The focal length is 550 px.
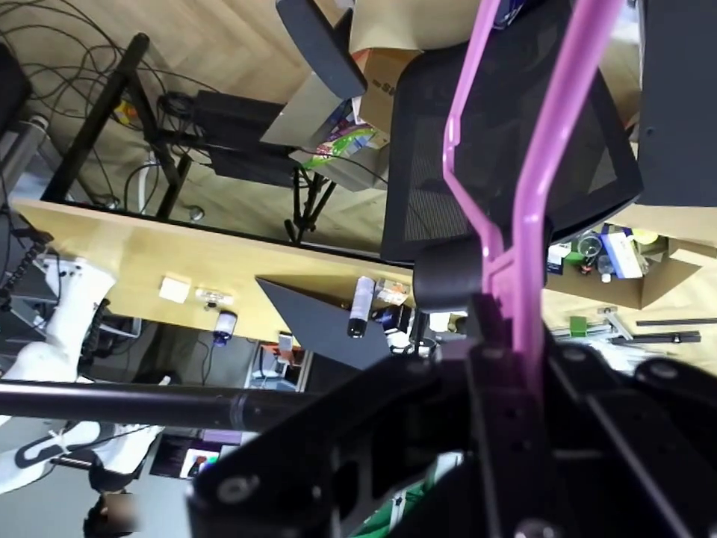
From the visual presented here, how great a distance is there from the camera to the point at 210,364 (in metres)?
4.15

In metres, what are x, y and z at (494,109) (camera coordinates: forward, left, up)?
(1.103, -0.279, 0.326)

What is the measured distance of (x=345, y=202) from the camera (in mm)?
2602

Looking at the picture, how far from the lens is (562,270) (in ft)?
7.56

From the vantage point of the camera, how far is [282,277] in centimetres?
172.6

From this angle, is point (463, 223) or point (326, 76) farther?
point (326, 76)

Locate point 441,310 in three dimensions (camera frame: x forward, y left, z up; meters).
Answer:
(0.950, -0.146, -0.073)

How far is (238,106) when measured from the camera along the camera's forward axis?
2192mm

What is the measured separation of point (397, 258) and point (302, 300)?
2.246ft

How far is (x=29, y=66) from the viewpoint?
233.0cm

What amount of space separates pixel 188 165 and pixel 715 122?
7.301 ft

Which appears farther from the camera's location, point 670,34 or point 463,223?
point 463,223

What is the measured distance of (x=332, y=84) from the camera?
120.3 centimetres

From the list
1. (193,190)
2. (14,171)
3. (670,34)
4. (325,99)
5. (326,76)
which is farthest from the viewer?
(193,190)

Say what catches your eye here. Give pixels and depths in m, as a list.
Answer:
- brown cardboard box [380,101]: 1.679 m

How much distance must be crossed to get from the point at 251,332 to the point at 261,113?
0.85 m

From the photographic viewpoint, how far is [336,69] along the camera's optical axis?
116.8 cm

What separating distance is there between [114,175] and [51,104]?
44.2 cm
